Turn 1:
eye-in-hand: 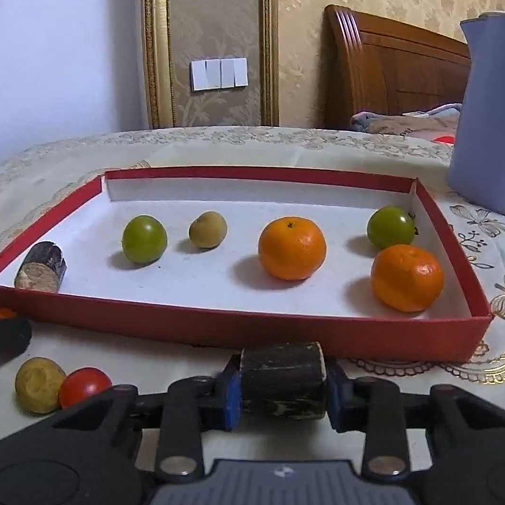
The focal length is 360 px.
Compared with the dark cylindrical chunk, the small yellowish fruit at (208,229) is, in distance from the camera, farther.
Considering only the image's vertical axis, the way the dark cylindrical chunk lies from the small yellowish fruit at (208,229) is down.
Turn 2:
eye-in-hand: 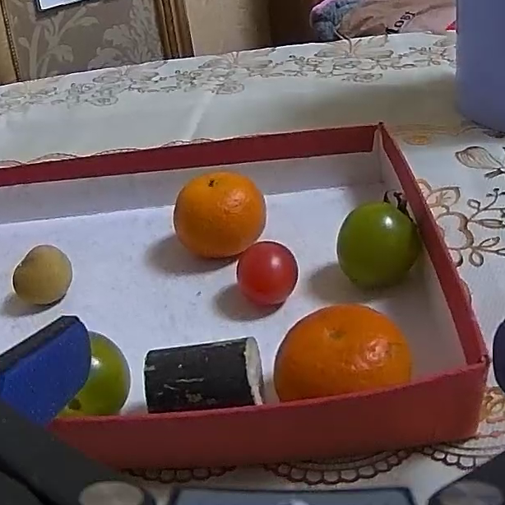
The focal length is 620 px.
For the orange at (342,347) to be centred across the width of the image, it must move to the left.
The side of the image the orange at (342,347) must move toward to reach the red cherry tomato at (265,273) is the left.
